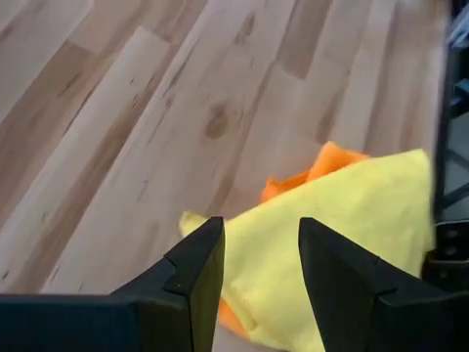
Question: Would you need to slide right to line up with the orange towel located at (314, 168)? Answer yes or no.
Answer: Yes

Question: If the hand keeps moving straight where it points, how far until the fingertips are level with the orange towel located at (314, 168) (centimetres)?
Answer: Around 19.0 cm to go.

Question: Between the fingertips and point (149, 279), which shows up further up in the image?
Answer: In the image, the fingertips appear further up.

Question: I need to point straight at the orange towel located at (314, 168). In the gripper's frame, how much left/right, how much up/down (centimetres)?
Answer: It's 6.3 cm right and 3.8 cm down.

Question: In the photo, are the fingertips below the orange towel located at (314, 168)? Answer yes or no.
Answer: Yes.

